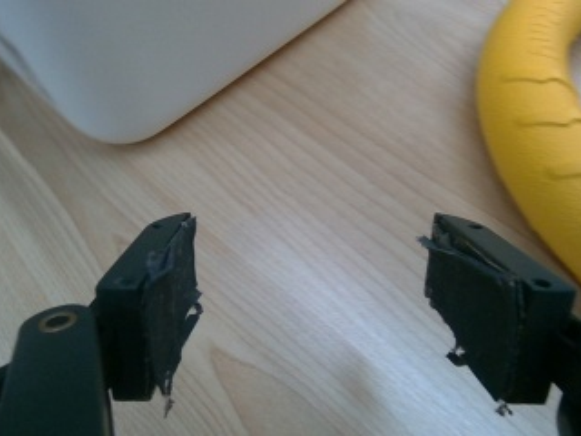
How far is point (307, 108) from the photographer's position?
228mm

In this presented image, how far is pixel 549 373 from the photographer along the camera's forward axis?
0.073 meters

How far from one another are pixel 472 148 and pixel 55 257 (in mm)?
217

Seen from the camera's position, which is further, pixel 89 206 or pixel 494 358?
pixel 89 206

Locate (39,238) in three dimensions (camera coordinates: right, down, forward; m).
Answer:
(-0.123, 0.010, 0.189)

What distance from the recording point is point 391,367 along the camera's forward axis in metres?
0.156

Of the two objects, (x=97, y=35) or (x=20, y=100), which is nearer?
(x=97, y=35)

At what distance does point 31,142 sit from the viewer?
0.220 m

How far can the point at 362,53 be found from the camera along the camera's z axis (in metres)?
0.251

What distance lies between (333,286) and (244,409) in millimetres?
61

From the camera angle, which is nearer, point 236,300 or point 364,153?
point 236,300

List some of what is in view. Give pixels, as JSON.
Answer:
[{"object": "ring", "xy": [567, 153]}]

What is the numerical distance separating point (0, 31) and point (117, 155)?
74 mm

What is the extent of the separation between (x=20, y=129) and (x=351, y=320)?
21.6cm

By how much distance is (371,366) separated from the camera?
0.514 ft

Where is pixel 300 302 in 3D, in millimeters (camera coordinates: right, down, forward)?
(4, 36, 170)

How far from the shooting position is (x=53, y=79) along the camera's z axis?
0.172 meters

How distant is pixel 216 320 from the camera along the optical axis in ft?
0.547
